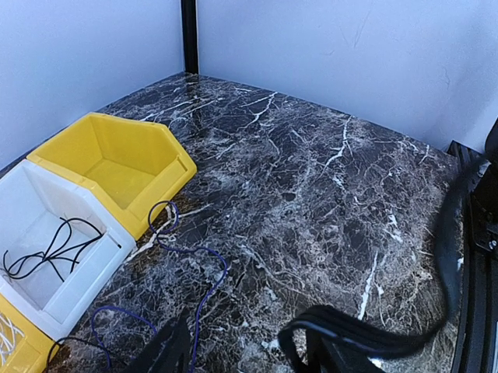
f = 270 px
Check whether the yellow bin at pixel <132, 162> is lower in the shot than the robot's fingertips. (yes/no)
No.

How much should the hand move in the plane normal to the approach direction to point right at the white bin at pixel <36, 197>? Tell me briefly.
It's 265 mm left and 34 mm down.

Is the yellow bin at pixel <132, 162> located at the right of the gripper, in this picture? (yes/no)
no

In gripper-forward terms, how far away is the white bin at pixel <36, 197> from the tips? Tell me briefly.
177 mm or so.

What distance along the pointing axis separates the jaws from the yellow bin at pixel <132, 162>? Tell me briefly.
That'd be 266 mm.

